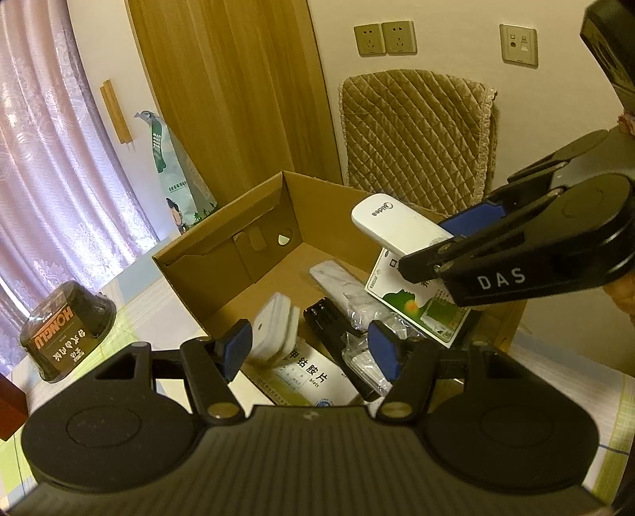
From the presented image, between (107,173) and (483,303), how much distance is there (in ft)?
4.608

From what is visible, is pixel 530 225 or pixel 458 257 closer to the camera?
pixel 530 225

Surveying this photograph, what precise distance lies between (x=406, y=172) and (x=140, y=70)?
67.1 centimetres

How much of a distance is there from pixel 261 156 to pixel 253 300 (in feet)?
1.472

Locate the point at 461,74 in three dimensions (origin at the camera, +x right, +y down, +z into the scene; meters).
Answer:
(0.341, -0.404, 0.518)

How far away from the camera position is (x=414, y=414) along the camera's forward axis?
57mm

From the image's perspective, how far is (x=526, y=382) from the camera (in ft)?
0.192

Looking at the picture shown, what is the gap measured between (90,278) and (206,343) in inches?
57.84

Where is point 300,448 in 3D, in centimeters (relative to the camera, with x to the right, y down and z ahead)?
(-0.2, 3.8, 4.9)

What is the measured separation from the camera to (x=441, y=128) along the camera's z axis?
0.583 meters

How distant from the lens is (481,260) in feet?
0.320

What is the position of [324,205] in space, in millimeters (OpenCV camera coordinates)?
(17, -60, 374)

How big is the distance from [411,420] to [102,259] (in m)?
1.514

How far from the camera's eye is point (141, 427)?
4.8cm

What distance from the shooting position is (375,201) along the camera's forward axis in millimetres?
209

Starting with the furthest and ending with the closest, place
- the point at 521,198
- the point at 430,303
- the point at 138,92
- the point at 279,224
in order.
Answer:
the point at 138,92 > the point at 279,224 > the point at 430,303 > the point at 521,198

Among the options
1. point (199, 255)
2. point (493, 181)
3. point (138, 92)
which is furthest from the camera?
point (493, 181)

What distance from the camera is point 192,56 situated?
1.588 ft

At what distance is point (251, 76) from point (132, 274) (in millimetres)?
517

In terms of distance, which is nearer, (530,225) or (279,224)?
(530,225)

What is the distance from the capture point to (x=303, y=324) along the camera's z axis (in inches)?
13.84

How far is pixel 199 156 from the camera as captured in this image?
593 millimetres

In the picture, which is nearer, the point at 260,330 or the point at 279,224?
the point at 260,330
